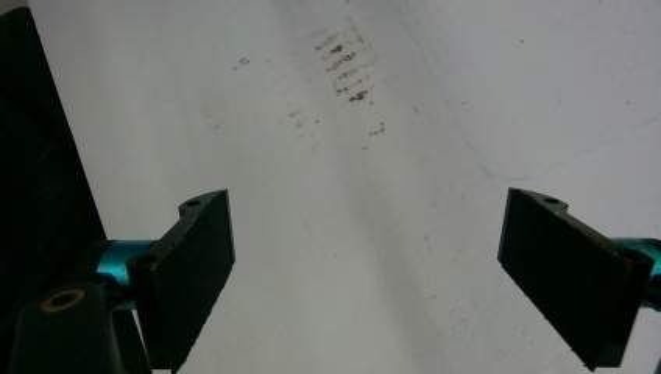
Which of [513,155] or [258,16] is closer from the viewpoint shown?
[513,155]

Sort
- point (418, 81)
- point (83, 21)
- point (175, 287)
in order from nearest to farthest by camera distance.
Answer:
1. point (175, 287)
2. point (418, 81)
3. point (83, 21)

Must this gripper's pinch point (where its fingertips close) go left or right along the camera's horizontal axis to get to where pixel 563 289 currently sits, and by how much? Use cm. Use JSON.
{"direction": "right", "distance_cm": 4.3}

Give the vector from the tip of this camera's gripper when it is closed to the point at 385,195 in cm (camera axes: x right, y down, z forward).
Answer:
(3.5, 0.1, 15.6)

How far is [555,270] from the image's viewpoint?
0.08 meters

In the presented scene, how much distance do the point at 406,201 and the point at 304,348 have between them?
0.14m

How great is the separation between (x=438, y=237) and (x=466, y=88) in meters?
0.12

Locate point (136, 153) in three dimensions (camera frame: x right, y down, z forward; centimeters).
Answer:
(-16.5, -2.8, 28.6)

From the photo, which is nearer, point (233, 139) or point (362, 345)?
point (362, 345)

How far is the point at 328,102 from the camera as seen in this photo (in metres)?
0.28

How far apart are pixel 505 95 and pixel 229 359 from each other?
0.987 ft

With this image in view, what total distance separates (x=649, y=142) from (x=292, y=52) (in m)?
0.29

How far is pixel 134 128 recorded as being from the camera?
0.949ft

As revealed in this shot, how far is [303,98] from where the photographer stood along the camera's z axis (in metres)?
0.28

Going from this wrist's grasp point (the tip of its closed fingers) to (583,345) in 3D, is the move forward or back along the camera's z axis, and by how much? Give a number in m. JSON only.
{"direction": "back", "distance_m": 0.042}

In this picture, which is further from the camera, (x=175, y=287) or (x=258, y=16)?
(x=258, y=16)

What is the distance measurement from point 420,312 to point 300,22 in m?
0.26

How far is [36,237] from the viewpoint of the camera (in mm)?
290

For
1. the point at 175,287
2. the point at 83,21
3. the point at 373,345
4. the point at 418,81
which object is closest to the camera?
the point at 175,287

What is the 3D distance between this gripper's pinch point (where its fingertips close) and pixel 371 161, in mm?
164

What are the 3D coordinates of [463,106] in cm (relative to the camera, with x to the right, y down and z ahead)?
(10.8, -6.4, 27.2)

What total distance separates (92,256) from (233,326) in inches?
8.34

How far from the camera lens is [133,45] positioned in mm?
298

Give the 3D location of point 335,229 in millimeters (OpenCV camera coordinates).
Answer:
(5, 34, 267)

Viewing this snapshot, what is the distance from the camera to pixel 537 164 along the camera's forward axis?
0.26m

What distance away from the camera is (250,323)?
0.862ft

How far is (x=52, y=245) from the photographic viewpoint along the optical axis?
0.29 m
